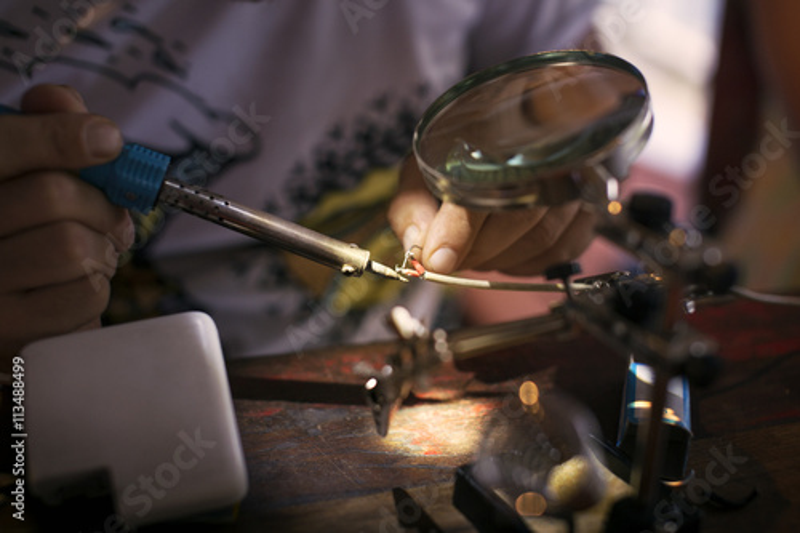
1. How wide is the wire at (479, 284) from the gripper's point of view? Reply in plain English.
The wire at (479, 284) is approximately 0.1in in width.
2. What is the longest dimension of the metal shaft of soldering iron at (271, 228)? Reply in plain English.
The physical length of the metal shaft of soldering iron at (271, 228) comes to roughly 3.7in.
3. Need depth of the metal shaft of soldering iron at (271, 228) from the camera. Reply in plain English.
The depth at the metal shaft of soldering iron at (271, 228) is 14.1in.
4. Please report the distance between the lens and the magnifying glass at (535, 132). Reply in plain English.
Measured from the camera, the magnifying glass at (535, 132) is 13.6in away.
5. Say the depth of the wire at (479, 284). Reply in plain English.
The wire at (479, 284) is at a depth of 14.6in.
